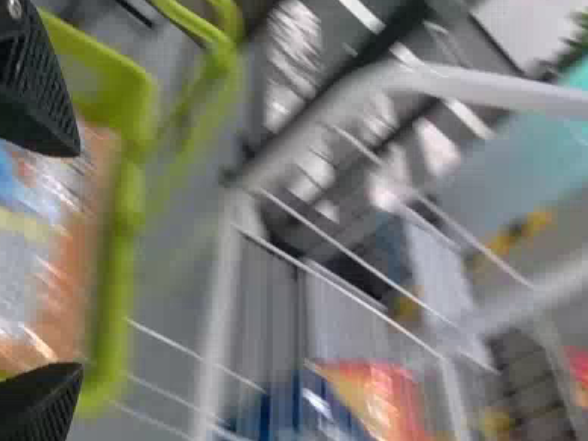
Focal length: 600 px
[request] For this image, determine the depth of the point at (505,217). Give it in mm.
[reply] ~2081 mm
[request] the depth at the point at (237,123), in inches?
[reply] ~97.1 in
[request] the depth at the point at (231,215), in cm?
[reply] ~43.3 cm
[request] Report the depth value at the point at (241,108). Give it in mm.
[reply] ~2569 mm
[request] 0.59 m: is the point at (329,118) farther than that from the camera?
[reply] No
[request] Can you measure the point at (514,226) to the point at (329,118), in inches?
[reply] ~71.3 in
